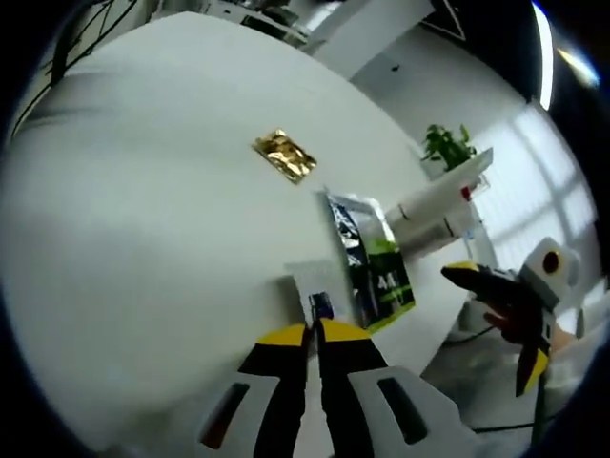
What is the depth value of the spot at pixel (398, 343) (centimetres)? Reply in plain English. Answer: From the lens, the spot at pixel (398, 343) is about 18.3 centimetres away.
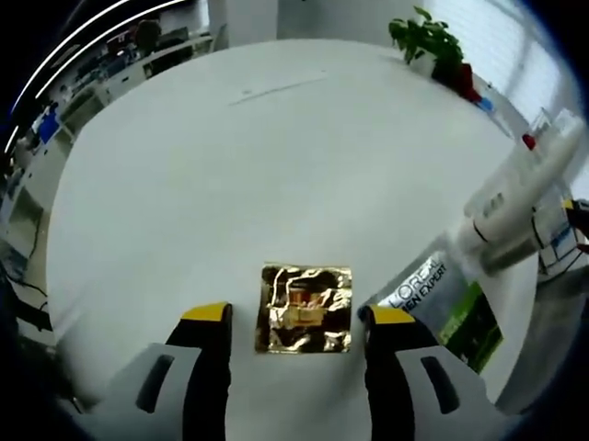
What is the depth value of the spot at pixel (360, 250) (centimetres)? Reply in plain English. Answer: From the lens, the spot at pixel (360, 250) is about 14.6 centimetres away.
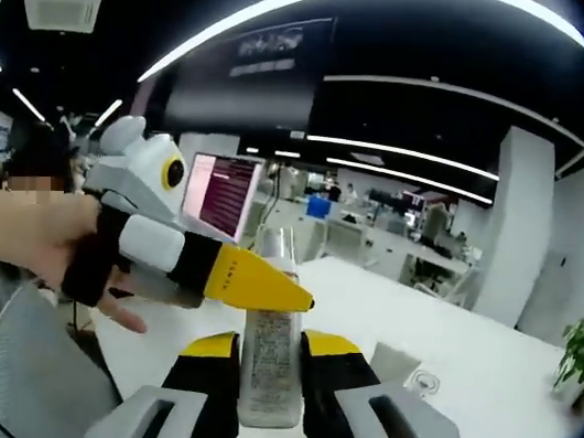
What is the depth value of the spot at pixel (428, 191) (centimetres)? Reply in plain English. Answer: From the lens, the spot at pixel (428, 191) is about 558.4 centimetres away.
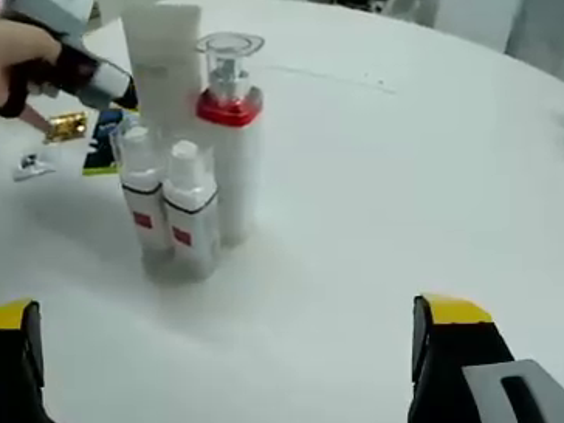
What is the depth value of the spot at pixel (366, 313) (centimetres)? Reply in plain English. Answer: From the lens, the spot at pixel (366, 313) is about 25.1 centimetres away.
